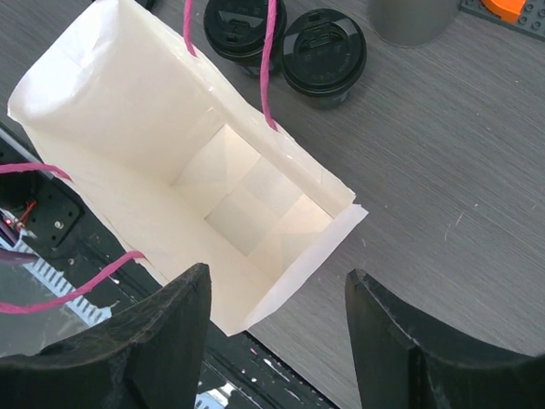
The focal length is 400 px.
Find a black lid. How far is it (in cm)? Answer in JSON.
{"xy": [323, 57], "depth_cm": 40.6}
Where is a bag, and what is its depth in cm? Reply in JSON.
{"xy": [200, 184], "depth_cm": 52.7}
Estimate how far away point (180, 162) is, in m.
0.508
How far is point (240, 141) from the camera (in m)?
0.520
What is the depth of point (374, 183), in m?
0.493
